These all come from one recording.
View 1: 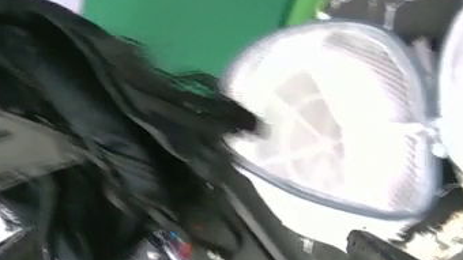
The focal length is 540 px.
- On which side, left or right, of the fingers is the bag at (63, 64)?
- Left
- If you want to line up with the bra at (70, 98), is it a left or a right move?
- Left
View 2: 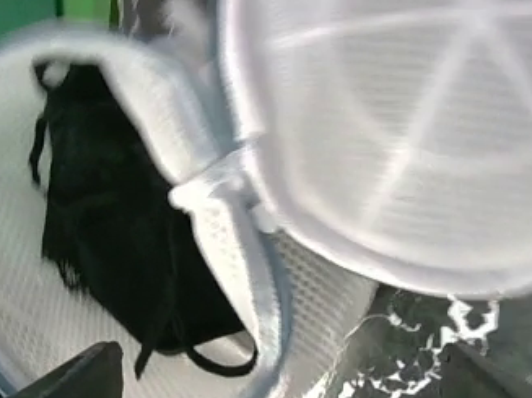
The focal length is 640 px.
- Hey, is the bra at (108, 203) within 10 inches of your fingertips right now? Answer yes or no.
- Yes
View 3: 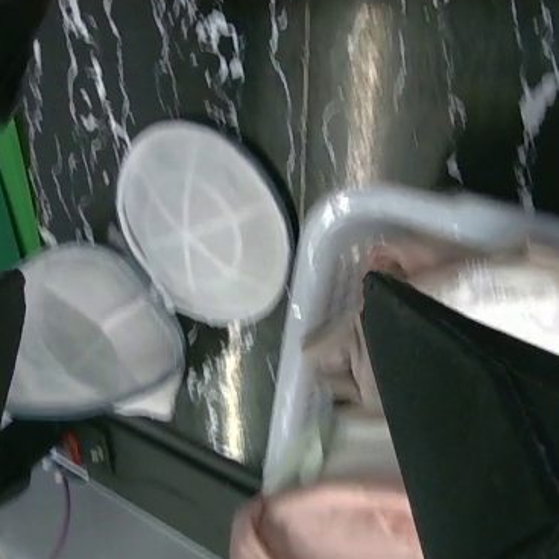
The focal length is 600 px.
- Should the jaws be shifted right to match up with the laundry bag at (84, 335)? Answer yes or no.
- No
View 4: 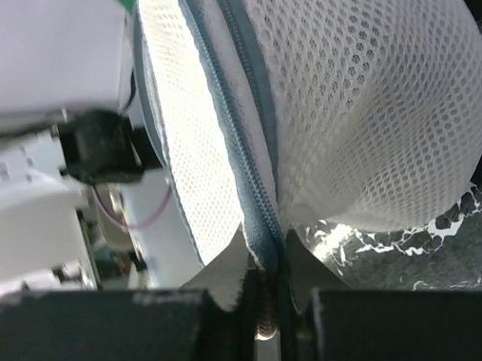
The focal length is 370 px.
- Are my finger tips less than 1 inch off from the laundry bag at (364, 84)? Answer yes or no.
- No
